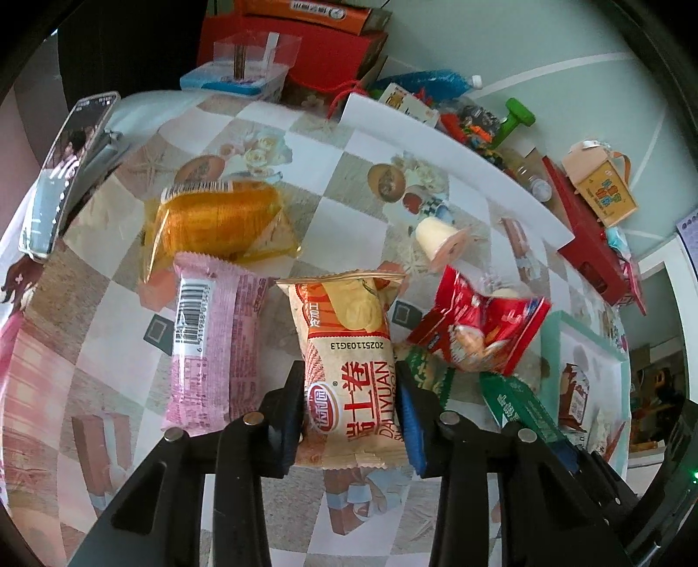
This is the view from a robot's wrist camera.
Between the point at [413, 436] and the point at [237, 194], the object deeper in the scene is the point at [237, 194].
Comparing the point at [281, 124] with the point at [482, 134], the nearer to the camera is the point at [281, 124].
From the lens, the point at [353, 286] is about 0.12 meters away.
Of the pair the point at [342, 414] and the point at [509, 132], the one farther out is the point at [509, 132].
